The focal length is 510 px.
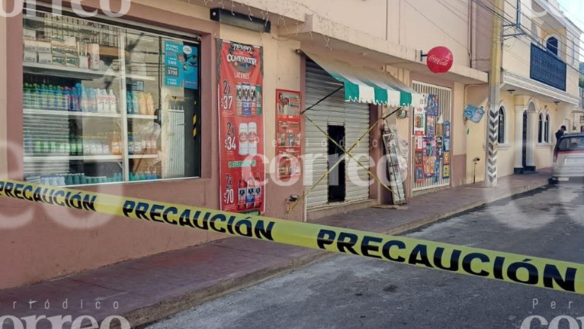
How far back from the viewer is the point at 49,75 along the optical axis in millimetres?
6664

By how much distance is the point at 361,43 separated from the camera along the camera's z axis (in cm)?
1015

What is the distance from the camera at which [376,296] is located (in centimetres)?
558

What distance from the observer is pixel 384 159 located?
40.4ft

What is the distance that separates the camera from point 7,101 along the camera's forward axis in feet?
19.6

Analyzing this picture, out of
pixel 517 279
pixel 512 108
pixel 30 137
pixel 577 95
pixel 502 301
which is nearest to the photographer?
pixel 517 279

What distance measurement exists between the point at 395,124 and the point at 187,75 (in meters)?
6.22

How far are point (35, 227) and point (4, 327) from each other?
1.63 meters

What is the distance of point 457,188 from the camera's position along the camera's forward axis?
1599 cm

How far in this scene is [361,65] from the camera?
1158cm

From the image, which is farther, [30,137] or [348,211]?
[348,211]

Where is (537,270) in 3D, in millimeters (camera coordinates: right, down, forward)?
(1106, 479, 2234)

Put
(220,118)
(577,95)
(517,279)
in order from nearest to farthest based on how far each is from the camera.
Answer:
(517,279) < (220,118) < (577,95)

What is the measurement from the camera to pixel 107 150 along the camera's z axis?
735 cm

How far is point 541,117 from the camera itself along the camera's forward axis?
2507 centimetres

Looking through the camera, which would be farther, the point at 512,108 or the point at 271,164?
the point at 512,108

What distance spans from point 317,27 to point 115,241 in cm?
486

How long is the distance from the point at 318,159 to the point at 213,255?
13.5ft

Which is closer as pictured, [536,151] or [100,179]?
[100,179]

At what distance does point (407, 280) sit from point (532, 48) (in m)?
18.3

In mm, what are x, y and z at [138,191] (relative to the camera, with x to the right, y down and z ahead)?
(-2100, 367, 7224)

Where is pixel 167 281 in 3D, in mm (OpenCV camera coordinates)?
(-1440, 1356, 6081)

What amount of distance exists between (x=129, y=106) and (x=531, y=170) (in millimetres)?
19935
